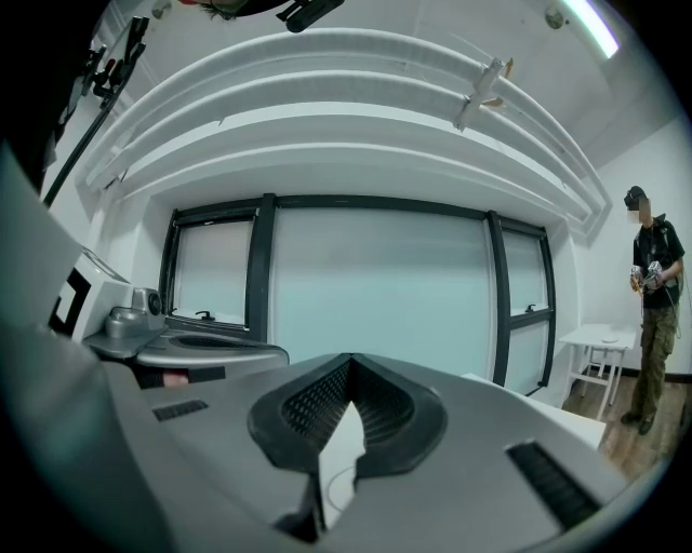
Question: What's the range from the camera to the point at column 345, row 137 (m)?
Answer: 0.76 m.

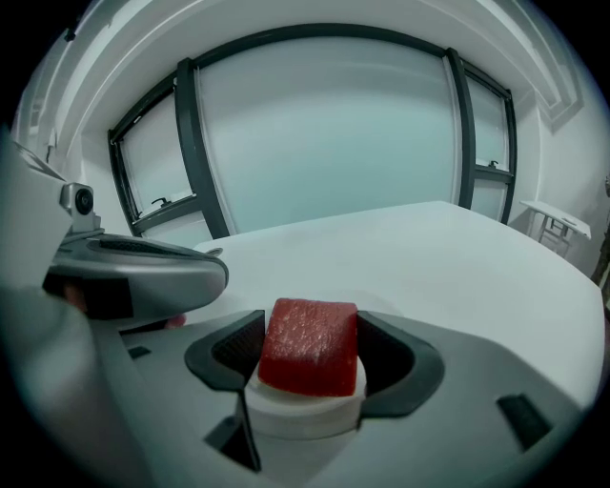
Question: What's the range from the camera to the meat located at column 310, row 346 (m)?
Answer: 0.08 m.

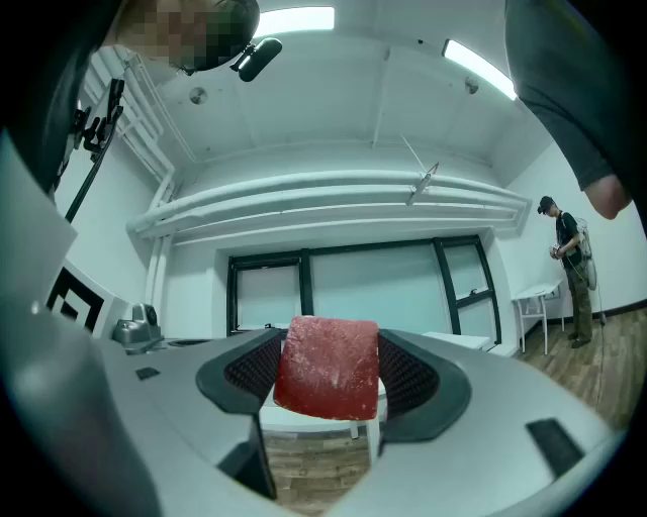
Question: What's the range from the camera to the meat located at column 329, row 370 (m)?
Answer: 0.09 m.

